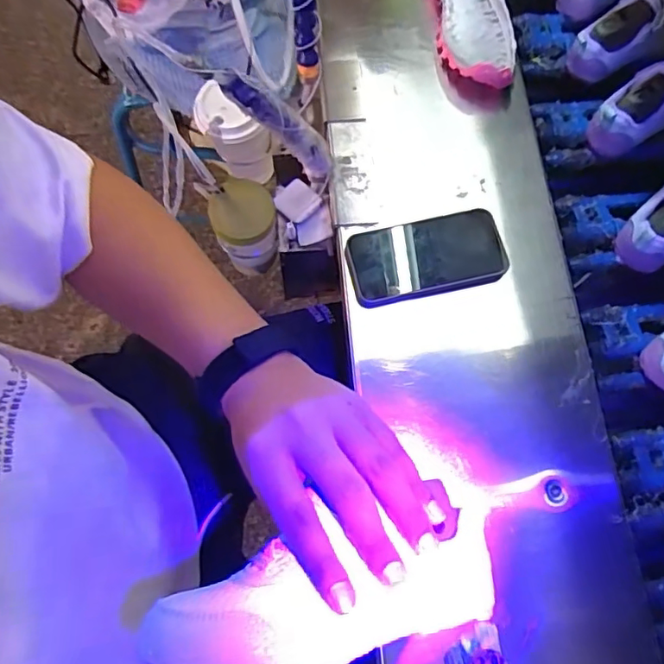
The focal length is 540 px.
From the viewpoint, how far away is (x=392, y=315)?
1.923 feet

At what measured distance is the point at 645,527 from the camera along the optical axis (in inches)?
21.13

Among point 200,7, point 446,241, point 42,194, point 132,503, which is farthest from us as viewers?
point 200,7

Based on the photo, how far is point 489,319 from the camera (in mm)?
567

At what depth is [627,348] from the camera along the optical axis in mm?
584

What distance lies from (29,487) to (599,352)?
54.9cm

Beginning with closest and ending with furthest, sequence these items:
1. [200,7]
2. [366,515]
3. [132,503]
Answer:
[366,515], [132,503], [200,7]

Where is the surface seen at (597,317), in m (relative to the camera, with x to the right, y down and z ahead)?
(0.304, -0.017, 0.602)

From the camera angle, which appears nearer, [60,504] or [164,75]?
[60,504]

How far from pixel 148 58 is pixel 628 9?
0.646 meters

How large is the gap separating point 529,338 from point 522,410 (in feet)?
0.247

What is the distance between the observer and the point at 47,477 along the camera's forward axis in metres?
0.327

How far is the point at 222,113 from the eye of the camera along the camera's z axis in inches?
25.64

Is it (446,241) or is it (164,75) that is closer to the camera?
(446,241)

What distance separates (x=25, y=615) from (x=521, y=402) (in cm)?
44.3

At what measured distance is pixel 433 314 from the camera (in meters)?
0.578

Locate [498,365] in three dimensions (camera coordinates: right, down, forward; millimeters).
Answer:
(176, 35, 557)

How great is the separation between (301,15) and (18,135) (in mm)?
369

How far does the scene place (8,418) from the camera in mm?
309

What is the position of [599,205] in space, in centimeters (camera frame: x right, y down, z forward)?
(32.8, -15.4, 64.1)

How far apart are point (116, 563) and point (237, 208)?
15.45 inches

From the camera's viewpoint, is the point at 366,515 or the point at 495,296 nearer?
the point at 366,515

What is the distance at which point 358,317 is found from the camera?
1.949 ft
